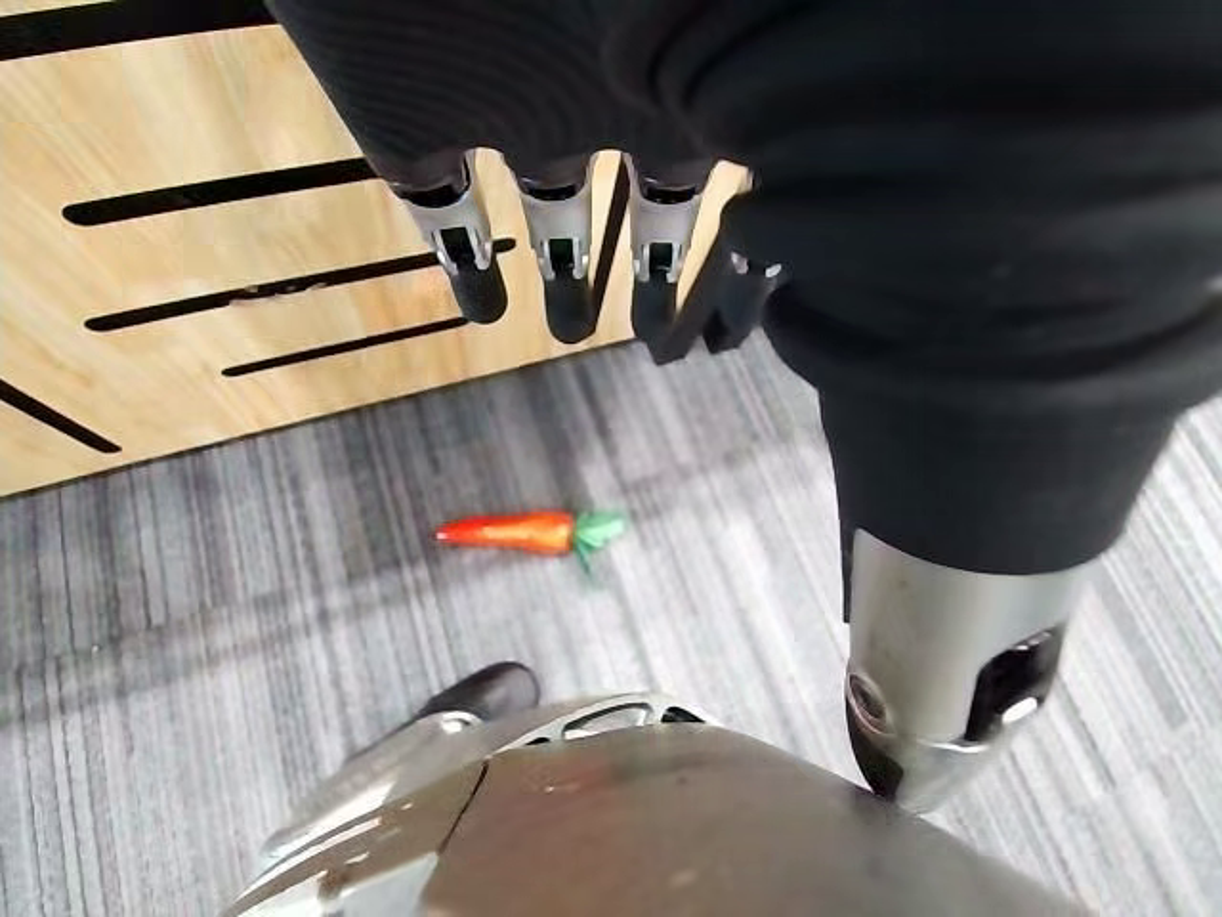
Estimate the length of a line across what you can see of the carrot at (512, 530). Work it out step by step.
Real size ≈ 19.2 cm
Opposite edges: (436, 528), (617, 535)
Size in the image = √((617 - 436)² + (535 - 528)²) = 181 px
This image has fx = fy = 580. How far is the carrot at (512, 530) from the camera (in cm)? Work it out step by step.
Depth = focal length · real size / size in the image = 580 · 19.2 / 181 = 61.5 cm
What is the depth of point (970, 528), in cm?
6.7
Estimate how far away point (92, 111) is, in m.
0.26
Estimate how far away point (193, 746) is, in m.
0.52
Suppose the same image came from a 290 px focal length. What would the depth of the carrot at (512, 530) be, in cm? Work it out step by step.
Depth = focal length · real size / size in the image = 290 · 19.2 / 181 = 30.8 cm
